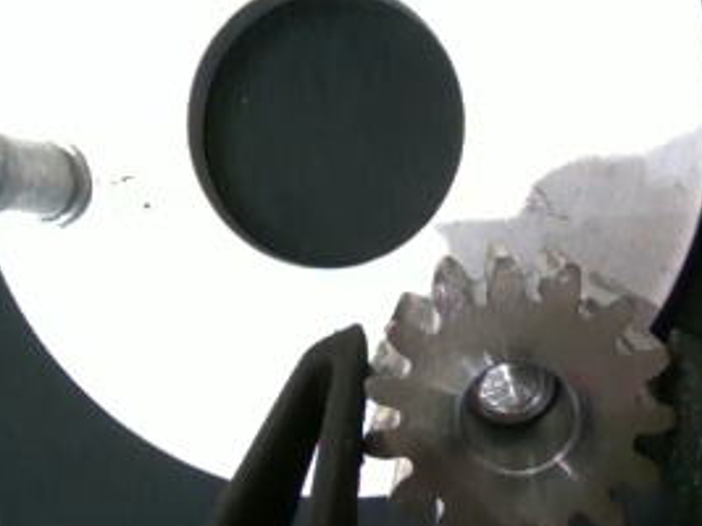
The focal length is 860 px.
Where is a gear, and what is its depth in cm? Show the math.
Location: (514, 364)
Endpoints: (375, 364), (656, 431)
Apparent span = √((656 − 375)² + (431 − 364)²) = 289 px
Actual span ≈ 4.0 cm
Distance from the camera = focal length × actual span ÷ apparent span = 860 × 4.0 ÷ 289 = 11.9 cm
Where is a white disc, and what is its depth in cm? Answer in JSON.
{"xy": [174, 319], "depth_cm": 16.1}
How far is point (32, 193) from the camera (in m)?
0.144
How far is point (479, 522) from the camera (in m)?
0.117
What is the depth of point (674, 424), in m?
0.121
